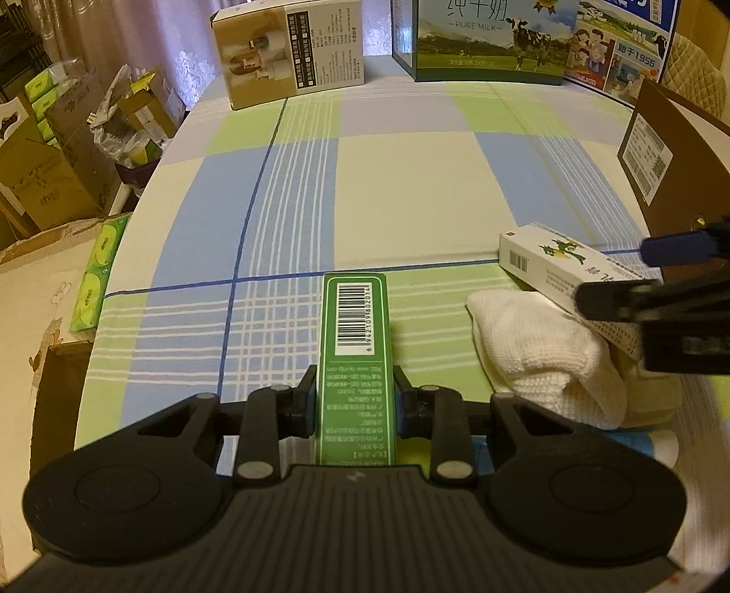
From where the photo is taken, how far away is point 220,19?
0.913 ft

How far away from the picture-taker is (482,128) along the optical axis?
32.8 cm

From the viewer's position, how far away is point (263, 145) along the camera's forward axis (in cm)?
32.6

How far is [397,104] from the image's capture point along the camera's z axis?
362 millimetres

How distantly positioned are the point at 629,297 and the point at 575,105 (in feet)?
1.461

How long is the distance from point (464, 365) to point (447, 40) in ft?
1.360

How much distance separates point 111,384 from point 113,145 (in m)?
0.837

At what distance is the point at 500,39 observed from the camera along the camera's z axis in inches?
13.81

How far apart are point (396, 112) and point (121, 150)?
0.793m

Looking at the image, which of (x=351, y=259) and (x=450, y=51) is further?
(x=450, y=51)

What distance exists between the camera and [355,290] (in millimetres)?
152

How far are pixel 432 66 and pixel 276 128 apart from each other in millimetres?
233

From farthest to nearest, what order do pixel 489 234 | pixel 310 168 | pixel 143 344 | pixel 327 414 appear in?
1. pixel 310 168
2. pixel 489 234
3. pixel 143 344
4. pixel 327 414

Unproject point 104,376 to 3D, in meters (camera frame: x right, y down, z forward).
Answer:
(-0.182, 0.061, 0.191)

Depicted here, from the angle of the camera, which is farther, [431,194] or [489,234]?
[431,194]

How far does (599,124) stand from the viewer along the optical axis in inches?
13.83

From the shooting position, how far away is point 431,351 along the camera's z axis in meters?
0.195

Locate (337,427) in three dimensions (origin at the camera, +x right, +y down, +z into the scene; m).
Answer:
(-0.007, 0.049, 0.117)

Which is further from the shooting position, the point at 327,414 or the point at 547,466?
the point at 327,414

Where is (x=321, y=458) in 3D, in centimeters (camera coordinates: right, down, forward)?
(-1.2, 6.0, 11.1)

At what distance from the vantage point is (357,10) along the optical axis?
30.9 centimetres

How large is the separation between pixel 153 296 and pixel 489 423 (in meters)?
0.241

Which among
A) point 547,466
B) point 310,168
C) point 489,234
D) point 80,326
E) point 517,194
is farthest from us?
point 80,326
